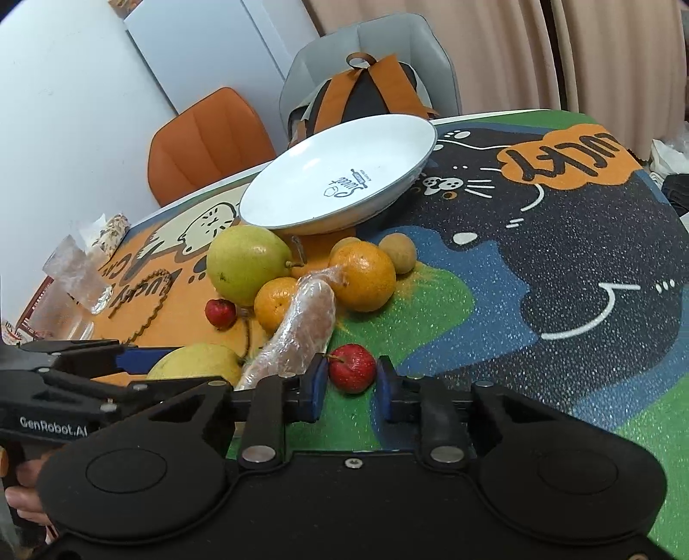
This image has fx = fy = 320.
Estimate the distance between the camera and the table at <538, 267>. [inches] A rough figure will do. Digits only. 7
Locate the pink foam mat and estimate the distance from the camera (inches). No pink foam mat in view
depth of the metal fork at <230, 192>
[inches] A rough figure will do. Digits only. Can't see any metal fork
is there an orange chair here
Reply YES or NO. YES
